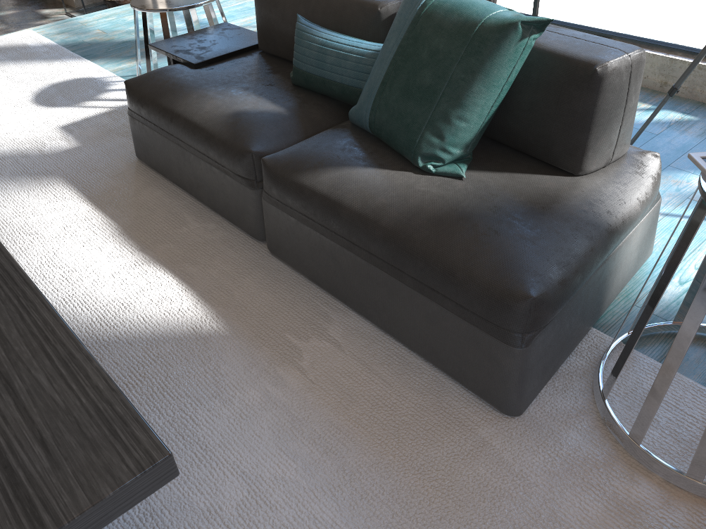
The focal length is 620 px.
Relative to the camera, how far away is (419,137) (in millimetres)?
1719

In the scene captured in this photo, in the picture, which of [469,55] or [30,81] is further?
[30,81]

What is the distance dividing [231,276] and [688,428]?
136 cm

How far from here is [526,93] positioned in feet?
5.66

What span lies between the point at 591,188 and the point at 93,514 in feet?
4.56

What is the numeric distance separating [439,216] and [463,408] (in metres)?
0.49

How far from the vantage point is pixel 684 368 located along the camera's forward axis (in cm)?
163

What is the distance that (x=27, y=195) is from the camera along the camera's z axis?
2.57 metres

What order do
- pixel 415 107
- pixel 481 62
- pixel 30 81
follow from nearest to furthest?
pixel 481 62 < pixel 415 107 < pixel 30 81

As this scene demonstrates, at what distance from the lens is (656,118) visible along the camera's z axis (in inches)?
110

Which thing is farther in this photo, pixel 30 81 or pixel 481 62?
pixel 30 81

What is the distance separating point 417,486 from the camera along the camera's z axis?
1.39m

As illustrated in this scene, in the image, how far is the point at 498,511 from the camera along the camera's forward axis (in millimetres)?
1339

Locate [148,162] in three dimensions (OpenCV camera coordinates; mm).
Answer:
(-872, -435, 2663)

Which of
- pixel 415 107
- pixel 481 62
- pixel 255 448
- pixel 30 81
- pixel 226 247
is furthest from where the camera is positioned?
pixel 30 81

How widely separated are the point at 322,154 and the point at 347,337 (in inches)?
21.8

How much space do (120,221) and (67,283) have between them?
0.38 meters

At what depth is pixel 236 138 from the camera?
2.09m

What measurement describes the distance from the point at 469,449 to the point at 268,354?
1.99 feet

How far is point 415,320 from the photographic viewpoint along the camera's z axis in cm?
164

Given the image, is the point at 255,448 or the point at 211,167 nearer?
the point at 255,448

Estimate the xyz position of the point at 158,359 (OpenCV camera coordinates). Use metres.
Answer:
(-0.54, 0.27, 1.75)

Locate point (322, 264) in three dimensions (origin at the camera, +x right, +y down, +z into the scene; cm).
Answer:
(-9, 0, 189)
